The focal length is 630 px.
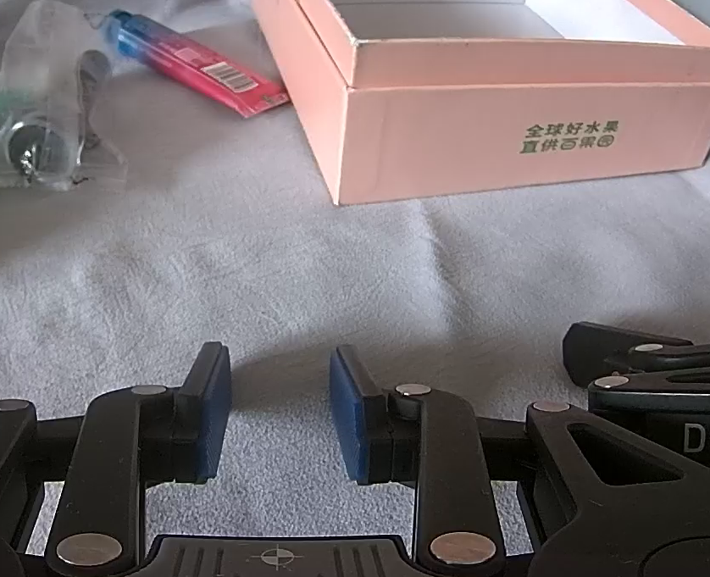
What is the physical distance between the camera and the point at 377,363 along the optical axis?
7.18 inches

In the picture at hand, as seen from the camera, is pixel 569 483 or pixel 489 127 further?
pixel 489 127

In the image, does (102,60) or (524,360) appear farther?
(102,60)

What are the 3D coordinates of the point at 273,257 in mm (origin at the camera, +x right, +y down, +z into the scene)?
(-27, -10, 212)

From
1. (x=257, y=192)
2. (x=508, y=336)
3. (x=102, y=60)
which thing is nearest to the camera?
(x=508, y=336)

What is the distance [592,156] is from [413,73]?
10.0cm

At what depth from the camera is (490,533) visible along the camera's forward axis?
0.070m

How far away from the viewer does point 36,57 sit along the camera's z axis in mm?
241

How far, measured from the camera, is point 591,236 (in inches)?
9.34

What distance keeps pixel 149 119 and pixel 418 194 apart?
0.422ft

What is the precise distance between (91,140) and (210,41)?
12.4cm

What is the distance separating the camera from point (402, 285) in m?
0.207

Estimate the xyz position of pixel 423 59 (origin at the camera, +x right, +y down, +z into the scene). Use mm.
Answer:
(24, -76, 204)

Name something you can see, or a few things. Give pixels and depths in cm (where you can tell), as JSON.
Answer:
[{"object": "white cloth", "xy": [187, 263], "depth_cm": 20.5}, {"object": "clear plastic bag", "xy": [52, 110]}]

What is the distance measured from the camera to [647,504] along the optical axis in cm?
7.0

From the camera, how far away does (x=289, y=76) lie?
11.19 inches

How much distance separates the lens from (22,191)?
0.224 meters

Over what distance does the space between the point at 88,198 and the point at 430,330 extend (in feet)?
0.450
